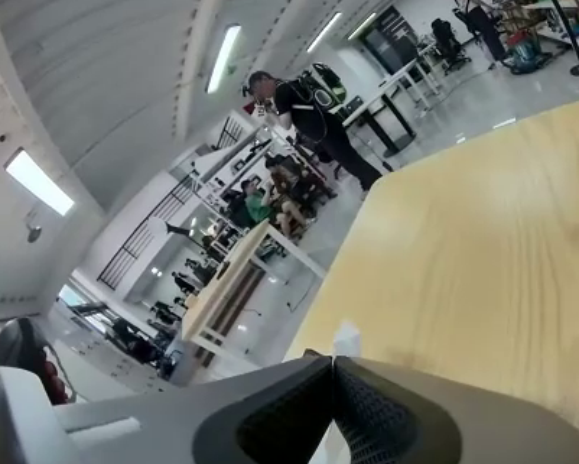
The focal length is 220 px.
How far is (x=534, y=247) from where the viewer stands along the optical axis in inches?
4.45

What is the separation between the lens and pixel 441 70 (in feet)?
11.862

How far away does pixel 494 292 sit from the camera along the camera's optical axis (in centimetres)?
12.7

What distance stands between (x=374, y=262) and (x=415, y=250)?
6.5cm

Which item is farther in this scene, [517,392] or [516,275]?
[516,275]

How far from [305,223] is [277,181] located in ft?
2.715

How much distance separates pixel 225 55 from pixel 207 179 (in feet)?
6.489

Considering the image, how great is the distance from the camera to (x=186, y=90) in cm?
286.5

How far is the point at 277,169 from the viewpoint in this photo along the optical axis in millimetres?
3642

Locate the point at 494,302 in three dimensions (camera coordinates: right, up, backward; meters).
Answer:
(0.161, -0.055, -0.122)

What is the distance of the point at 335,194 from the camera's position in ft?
11.415

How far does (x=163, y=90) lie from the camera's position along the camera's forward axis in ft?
8.516

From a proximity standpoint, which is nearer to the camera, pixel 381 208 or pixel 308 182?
pixel 381 208

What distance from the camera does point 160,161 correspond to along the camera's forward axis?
380.5cm

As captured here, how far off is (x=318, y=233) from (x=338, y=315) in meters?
2.625

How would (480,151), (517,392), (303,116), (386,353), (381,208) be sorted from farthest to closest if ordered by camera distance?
(303,116) → (381,208) → (480,151) → (386,353) → (517,392)

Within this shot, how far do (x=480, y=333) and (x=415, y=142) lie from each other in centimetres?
289.6

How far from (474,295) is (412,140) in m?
2.975

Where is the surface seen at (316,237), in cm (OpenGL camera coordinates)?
(35.3, -7.5, -284.5)

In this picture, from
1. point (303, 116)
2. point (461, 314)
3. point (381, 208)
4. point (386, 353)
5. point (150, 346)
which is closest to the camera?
point (461, 314)

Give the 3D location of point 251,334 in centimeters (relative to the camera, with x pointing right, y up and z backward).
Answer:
(-47.0, -118.9, -244.6)

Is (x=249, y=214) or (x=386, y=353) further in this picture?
(x=249, y=214)

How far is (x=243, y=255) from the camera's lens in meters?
1.516
